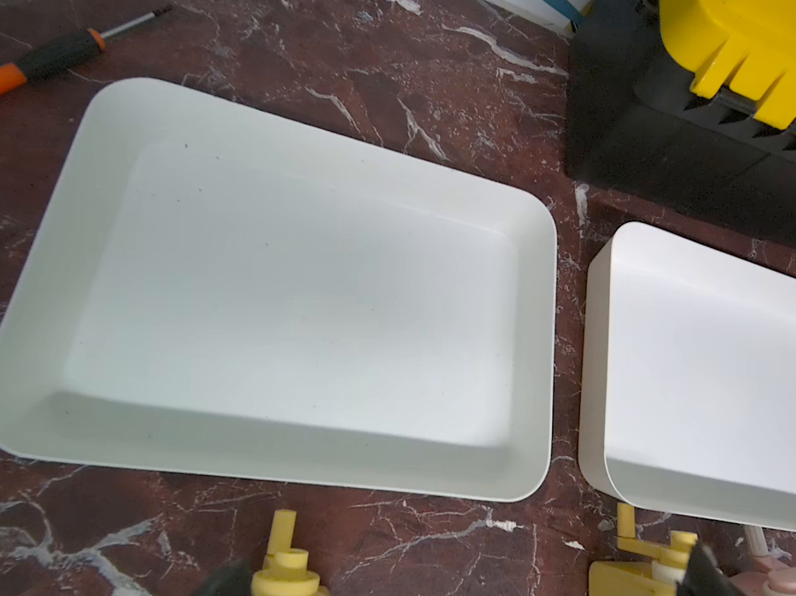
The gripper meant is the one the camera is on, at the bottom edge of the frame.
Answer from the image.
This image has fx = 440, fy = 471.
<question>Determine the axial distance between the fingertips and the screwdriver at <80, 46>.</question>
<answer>About 241 millimeters.</answer>
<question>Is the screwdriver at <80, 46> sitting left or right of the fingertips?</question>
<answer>Left.</answer>
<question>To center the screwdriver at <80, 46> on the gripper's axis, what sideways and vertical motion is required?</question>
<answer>226 millimeters left, 111 millimeters up.</answer>
